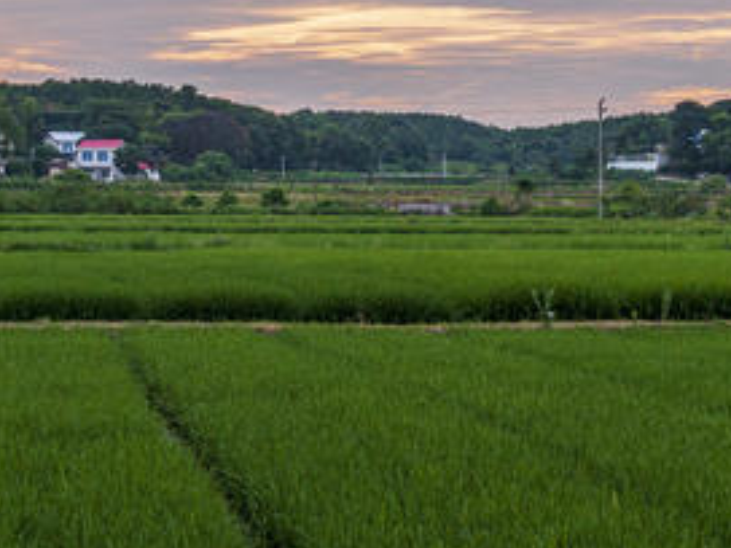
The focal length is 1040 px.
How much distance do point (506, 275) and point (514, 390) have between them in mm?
10539

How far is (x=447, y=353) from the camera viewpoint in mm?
12660

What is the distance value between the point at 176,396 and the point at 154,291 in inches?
349

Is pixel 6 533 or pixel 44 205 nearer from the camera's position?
pixel 6 533

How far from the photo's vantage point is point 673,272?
853 inches

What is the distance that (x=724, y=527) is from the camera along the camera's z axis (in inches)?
232

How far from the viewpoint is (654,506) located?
6.28 m

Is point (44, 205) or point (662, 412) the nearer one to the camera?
point (662, 412)

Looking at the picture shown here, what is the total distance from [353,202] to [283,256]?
45.5 meters

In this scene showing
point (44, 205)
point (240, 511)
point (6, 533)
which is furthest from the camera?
point (44, 205)

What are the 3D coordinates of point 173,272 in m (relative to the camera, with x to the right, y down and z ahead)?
(-3.85, -0.02, 20.51)

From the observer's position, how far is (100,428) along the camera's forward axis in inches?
312

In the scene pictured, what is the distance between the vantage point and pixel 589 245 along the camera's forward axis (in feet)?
118

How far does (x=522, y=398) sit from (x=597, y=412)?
72 cm

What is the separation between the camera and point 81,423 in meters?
7.98

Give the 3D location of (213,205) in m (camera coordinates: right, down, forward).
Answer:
(-9.50, -4.25, 64.04)

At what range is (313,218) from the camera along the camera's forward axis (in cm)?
5235

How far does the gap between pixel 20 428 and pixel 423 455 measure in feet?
10.1

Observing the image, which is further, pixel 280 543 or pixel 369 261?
pixel 369 261

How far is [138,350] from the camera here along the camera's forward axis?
41.4 feet

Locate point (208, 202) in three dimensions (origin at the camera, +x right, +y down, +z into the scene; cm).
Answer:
(-1049, -471, 6824)

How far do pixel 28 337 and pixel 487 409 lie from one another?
23.2 feet

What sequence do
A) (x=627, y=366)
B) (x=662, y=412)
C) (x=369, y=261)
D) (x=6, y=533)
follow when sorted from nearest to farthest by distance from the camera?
(x=6, y=533) < (x=662, y=412) < (x=627, y=366) < (x=369, y=261)
